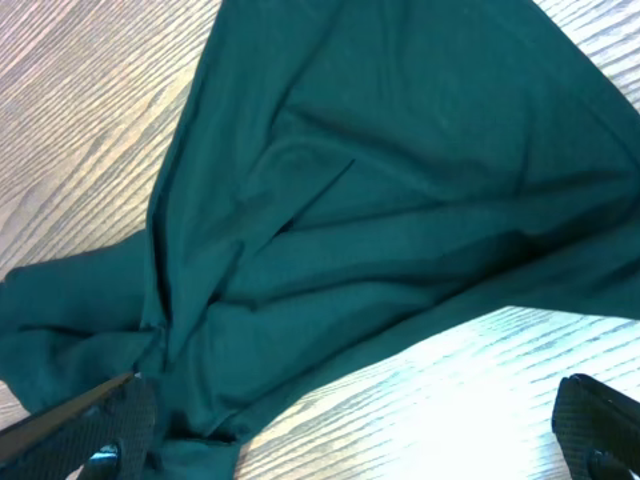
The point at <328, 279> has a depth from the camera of 33.3 cm.
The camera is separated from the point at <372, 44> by 28.9 cm.
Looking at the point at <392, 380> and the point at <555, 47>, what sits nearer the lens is the point at <555, 47>.
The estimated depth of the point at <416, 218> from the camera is 29.7 cm.
